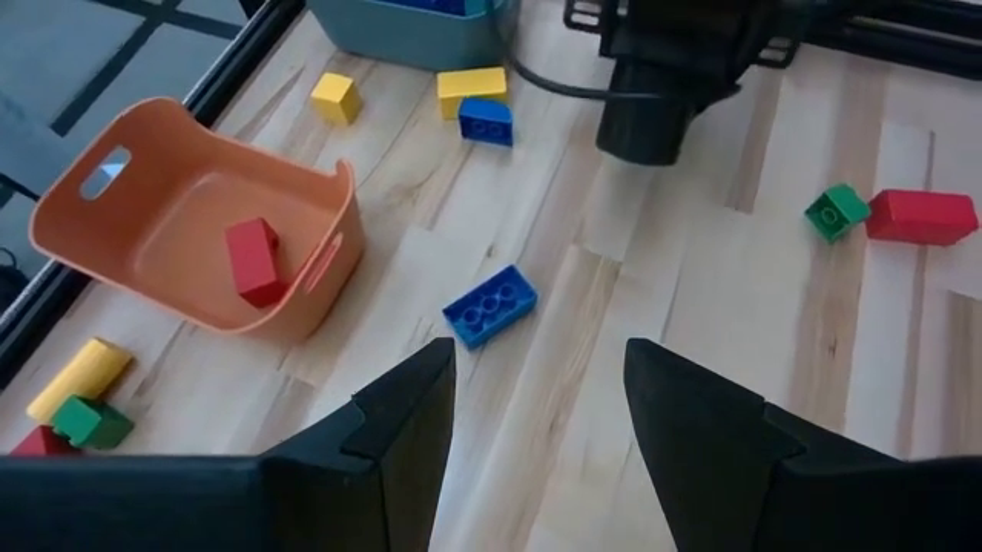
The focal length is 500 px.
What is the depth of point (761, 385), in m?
0.354
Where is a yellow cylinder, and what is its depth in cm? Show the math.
Pixel: (97, 365)
Opposite edges: (63, 370), (94, 398)
Size in pixels = sqrt((94 - 63)^2 + (398 - 370)^2) = 42 px
Real size: about 2.8 cm
Distance = focal length * real size / size in pixels = 500 * 2.8 / 42 = 33.3 cm
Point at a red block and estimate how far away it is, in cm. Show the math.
Pixel: (918, 216)
Opposite edges: (920, 242), (924, 192)
Size in pixels = sqrt((924 - 920)^2 + (242 - 192)^2) = 50 px
Real size: about 3.9 cm
Distance = focal length * real size / size in pixels = 500 * 3.9 / 50 = 39.0 cm
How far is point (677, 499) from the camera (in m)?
0.084
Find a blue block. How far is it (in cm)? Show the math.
Pixel: (496, 304)
Opposite edges: (454, 331), (528, 282)
Size in pixels = sqrt((528 - 454)^2 + (331 - 282)^2) = 89 px
Real size: about 6.6 cm
Distance = focal length * real size / size in pixels = 500 * 6.6 / 89 = 37.1 cm
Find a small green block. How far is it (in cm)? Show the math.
Pixel: (89, 422)
Opposite edges: (64, 403), (116, 445)
Size in pixels = sqrt((116 - 64)^2 + (445 - 403)^2) = 67 px
Real size: about 4.3 cm
Distance = focal length * real size / size in pixels = 500 * 4.3 / 67 = 32.1 cm
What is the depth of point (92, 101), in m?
1.634
